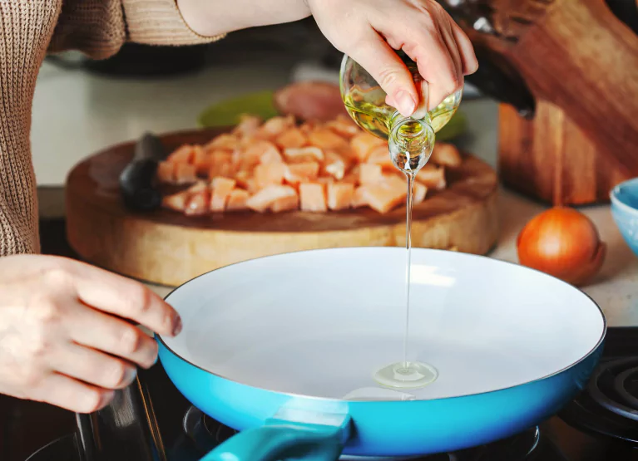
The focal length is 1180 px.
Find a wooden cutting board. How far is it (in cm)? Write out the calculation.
Pixel: (259, 232)
Opposite edges: (69, 226), (495, 219)
Size in pixels = √((495 − 69)² + (226 − 219)²) = 426 px
True size ≈ 38.7 cm
Depth = focal length × true size / size in pixels = 1180 × 38.7 / 426 = 107.2 cm
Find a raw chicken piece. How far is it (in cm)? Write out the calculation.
Pixel: (269, 197)
Opposite edges: (247, 205), (292, 188)
Size in pixels = √((292 − 247)² + (205 − 188)²) = 48 px
True size ≈ 4.5 cm
Depth = focal length × true size / size in pixels = 1180 × 4.5 / 48 = 110.6 cm
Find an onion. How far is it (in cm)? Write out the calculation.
Pixel: (561, 245)
Opposite edges: (521, 231), (603, 260)
Size in pixels = √((603 − 521)² + (260 − 231)²) = 87 px
True size ≈ 7.4 cm
Depth = focal length × true size / size in pixels = 1180 × 7.4 / 87 = 100.4 cm
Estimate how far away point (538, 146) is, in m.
1.25
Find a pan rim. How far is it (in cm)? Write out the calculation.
Pixel: (390, 399)
Opposite edges: (157, 336), (606, 326)
Size in pixels = √((606 − 157)² + (336 − 326)²) = 449 px
True size ≈ 27.0 cm
Depth = focal length × true size / size in pixels = 1180 × 27.0 / 449 = 71.0 cm
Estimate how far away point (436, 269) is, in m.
0.88
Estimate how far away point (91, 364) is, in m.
0.64
